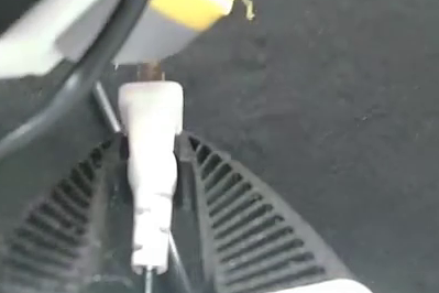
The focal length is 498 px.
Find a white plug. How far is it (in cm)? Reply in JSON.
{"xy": [150, 116], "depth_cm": 11.2}
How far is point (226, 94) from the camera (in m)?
0.201
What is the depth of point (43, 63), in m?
0.086
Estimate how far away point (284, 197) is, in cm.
19.0
